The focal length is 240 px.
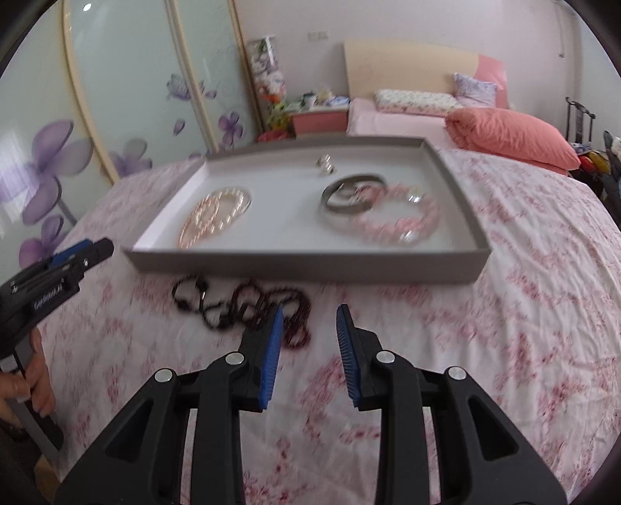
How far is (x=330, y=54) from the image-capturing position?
1.496 meters

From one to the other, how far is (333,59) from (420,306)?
7.092 feet

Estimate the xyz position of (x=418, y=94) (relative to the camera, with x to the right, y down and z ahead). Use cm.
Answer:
(82.9, -121.2, 140.9)

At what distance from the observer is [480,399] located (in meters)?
0.049

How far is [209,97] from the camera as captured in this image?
129.2cm

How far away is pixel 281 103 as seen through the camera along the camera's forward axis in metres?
1.761

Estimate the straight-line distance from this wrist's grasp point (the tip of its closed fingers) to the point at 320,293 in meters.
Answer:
0.037

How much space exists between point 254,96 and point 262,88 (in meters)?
0.242

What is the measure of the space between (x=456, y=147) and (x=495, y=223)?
1080 millimetres

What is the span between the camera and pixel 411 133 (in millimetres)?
1101

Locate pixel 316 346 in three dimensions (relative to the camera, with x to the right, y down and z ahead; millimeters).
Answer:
(4, 57, 138)

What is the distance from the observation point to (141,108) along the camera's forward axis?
818 millimetres

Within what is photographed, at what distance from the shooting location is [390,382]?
64 mm

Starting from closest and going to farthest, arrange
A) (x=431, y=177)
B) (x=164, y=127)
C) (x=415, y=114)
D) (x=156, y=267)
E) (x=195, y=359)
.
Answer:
(x=195, y=359) < (x=156, y=267) < (x=431, y=177) < (x=164, y=127) < (x=415, y=114)

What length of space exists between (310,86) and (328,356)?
7.269 feet

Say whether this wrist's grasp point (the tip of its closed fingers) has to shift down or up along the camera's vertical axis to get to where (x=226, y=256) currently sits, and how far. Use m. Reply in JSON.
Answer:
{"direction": "up", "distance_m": 0.033}

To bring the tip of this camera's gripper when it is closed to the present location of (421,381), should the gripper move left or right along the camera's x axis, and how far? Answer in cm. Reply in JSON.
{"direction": "right", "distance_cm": 3.6}

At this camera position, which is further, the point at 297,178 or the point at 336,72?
the point at 336,72

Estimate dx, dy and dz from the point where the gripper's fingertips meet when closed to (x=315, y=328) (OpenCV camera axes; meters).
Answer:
(0.002, 0.012, 0.017)

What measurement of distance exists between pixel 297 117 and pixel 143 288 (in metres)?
1.855

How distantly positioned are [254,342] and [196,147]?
1571mm

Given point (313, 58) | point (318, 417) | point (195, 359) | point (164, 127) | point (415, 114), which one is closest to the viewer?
point (318, 417)

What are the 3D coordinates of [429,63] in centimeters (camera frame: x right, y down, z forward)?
(96.4, -152.9, 130.6)

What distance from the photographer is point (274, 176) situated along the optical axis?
0.954 feet

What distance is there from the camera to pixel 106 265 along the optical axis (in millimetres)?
232

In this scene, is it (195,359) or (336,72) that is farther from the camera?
(336,72)

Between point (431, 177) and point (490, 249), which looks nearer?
point (490, 249)
